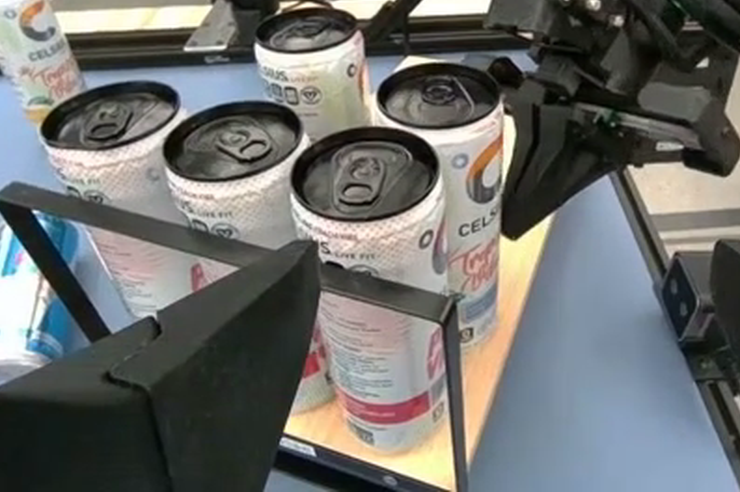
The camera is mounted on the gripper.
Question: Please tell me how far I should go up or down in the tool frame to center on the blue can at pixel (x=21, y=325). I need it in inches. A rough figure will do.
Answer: 6 down

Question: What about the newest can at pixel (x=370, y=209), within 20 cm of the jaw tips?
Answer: yep

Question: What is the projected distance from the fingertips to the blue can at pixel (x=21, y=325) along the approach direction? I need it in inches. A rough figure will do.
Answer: 8

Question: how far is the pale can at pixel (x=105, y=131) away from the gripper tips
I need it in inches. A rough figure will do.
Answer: 8

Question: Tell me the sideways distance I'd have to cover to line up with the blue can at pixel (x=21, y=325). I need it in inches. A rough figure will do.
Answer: 11 left

